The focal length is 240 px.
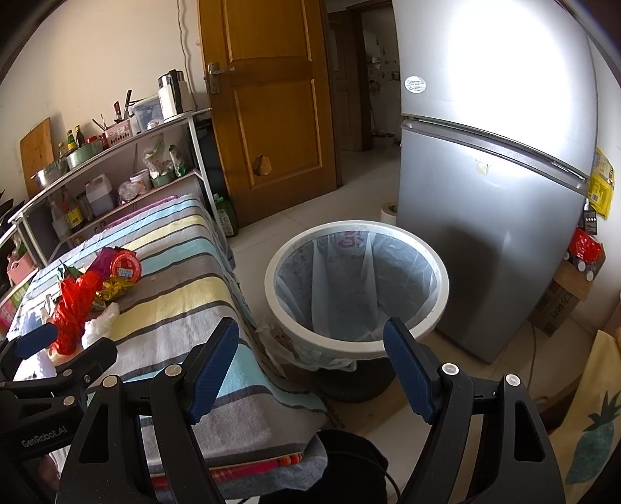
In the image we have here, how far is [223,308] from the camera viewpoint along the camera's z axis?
0.737ft

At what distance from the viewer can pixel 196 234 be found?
0.345m

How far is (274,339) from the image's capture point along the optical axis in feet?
0.970

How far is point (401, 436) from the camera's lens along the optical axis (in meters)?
0.443

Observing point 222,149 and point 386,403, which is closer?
point 386,403

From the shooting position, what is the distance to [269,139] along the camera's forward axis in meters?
1.218

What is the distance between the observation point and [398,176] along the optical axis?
1.882 meters

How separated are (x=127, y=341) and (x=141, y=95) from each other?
4.634ft

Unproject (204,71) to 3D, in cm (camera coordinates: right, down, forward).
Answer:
(-51.8, -94.3, 82.3)

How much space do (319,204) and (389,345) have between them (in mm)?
1483

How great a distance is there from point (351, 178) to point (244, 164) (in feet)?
3.228

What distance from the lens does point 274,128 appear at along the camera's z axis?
3.930 ft

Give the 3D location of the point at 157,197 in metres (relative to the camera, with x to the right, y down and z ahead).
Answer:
(-0.872, -0.366, 1.153)

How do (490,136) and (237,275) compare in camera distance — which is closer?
(490,136)

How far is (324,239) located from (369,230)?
77 millimetres

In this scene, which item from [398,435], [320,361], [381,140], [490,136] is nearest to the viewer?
[320,361]

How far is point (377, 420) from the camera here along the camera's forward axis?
0.462 meters
